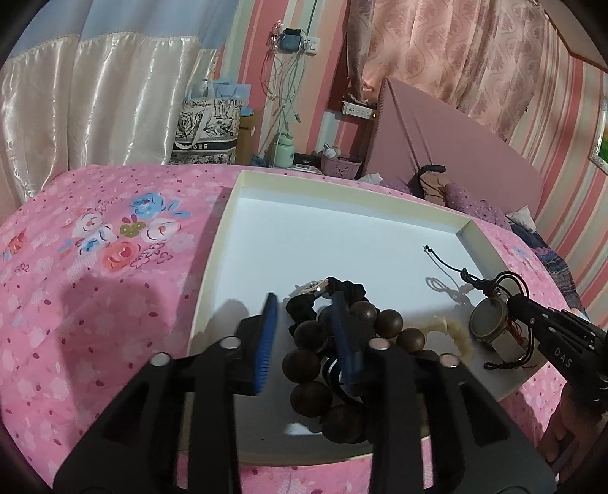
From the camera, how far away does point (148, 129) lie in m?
0.432

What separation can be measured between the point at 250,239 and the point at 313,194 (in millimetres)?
90

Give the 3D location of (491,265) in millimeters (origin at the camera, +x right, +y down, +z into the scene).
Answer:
(249, 31, 237)

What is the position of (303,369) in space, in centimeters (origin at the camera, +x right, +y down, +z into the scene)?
(-0.1, 6.1, 10.0)

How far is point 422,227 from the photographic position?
0.288 metres

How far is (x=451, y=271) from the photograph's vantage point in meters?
0.234

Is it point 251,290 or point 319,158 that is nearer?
point 251,290

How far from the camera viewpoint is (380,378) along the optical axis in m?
0.061

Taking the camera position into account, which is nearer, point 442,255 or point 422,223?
point 442,255

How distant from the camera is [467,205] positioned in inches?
33.38

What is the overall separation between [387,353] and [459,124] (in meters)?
1.448

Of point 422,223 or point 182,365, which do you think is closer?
point 182,365

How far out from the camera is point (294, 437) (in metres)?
0.092

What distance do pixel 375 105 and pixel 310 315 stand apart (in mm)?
1155

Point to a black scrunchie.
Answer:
[344,289]

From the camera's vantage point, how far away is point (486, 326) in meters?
0.152

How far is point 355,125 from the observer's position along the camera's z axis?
3.505ft

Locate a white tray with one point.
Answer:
[342,184]

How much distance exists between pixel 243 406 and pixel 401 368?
0.089 metres
